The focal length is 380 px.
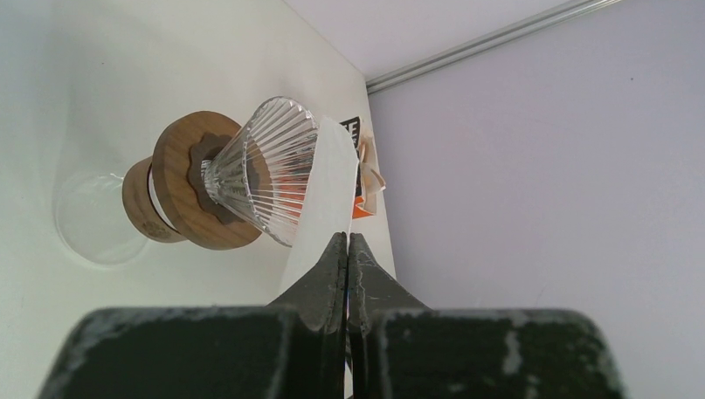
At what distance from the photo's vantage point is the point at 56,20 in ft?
1.068

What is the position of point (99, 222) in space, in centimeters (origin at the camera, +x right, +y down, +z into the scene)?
(-21.8, 2.0, 32.0)

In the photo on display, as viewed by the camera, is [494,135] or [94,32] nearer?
[94,32]

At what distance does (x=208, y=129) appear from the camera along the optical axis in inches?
10.21

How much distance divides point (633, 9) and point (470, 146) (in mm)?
422

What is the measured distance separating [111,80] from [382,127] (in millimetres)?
723

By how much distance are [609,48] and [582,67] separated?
6.0cm

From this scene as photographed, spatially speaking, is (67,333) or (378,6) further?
(378,6)

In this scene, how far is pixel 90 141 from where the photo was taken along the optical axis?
0.329 m

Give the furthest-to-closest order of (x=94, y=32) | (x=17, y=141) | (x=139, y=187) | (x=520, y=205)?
(x=520, y=205) → (x=94, y=32) → (x=17, y=141) → (x=139, y=187)

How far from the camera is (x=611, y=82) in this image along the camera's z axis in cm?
77.1

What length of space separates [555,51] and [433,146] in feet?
1.103

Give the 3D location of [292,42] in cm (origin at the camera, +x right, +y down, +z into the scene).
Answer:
(-11.0, -28.8, 68.4)

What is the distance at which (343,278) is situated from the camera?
0.325 ft

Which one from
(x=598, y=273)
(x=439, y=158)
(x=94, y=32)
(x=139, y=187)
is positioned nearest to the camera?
(x=139, y=187)

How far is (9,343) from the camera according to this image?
25.3 cm

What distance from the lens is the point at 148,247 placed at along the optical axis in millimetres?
355

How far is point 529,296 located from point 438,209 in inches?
10.68

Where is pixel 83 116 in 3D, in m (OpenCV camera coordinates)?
(-0.237, -0.073, 0.328)

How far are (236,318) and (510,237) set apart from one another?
2.860 feet

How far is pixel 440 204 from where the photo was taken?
2.975 ft

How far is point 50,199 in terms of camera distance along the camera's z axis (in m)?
0.292

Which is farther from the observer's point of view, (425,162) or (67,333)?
(425,162)
